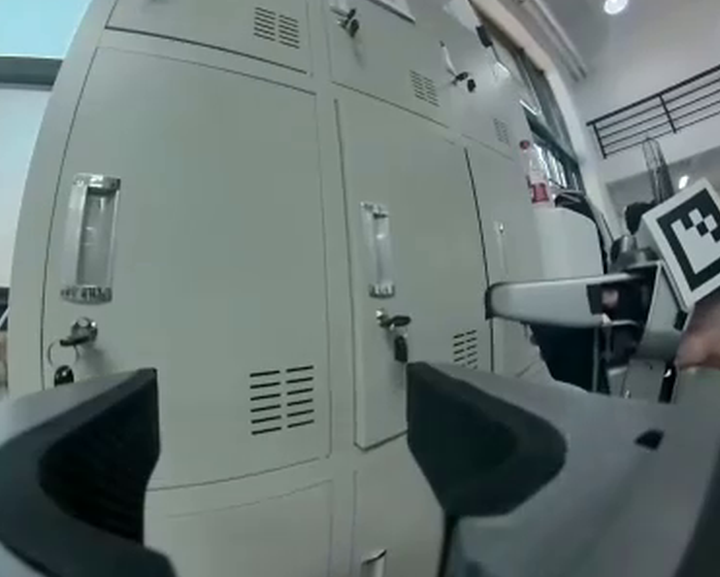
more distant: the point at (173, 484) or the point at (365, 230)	The point at (365, 230)
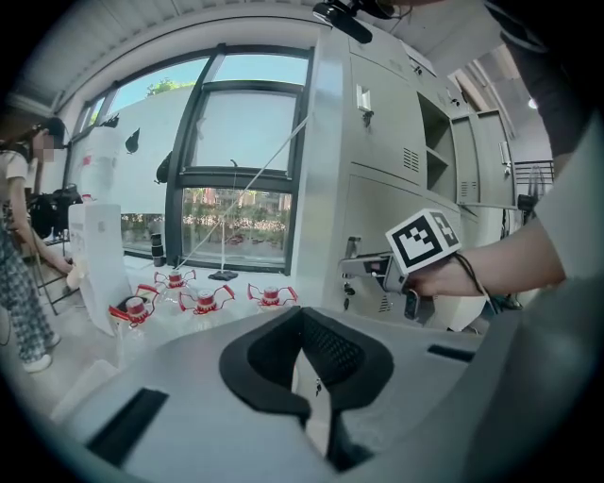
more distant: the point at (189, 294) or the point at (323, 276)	The point at (189, 294)
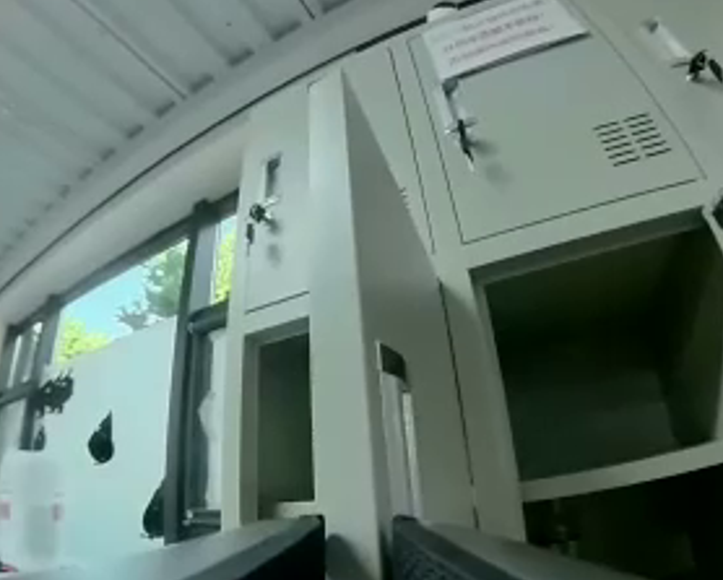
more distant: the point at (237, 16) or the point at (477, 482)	The point at (237, 16)
